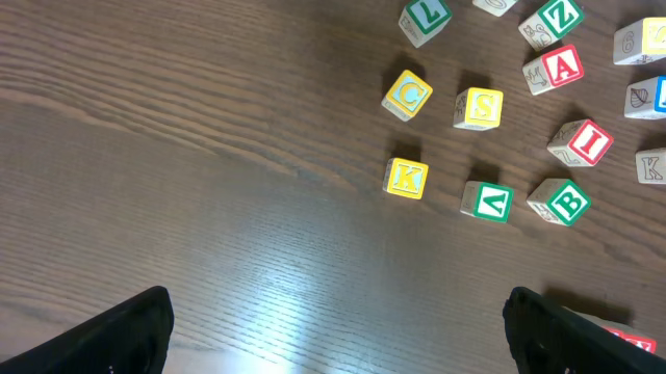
(1) Before grasping the light-wood cube at (639, 46), what lateral and vertical alignment move is needed?
Options: left: 25.7 cm, up: 5.5 cm | left: 25.7 cm, down: 5.5 cm | right: 25.7 cm, down: 5.5 cm | right: 25.7 cm, up: 5.5 cm
Solution: right: 25.7 cm, up: 5.5 cm
(2) How far in front of the tool tip does the yellowish cube at (406, 176) sit along the approach axis, ignoring sideways offset?
Options: 5.0 cm | 37.0 cm | 19.0 cm | 9.7 cm
Solution: 19.0 cm
(3) Need the left-right offset of the yellowish cube at (406, 176) wrt the fingertips.
Options: left: 6.0 cm | right: 6.0 cm
Solution: right: 6.0 cm
(4) How far away along the pointing direction is the light-wood cube at (639, 46) from the gripper fingertips?
Options: 14.6 cm | 23.7 cm
Solution: 23.7 cm
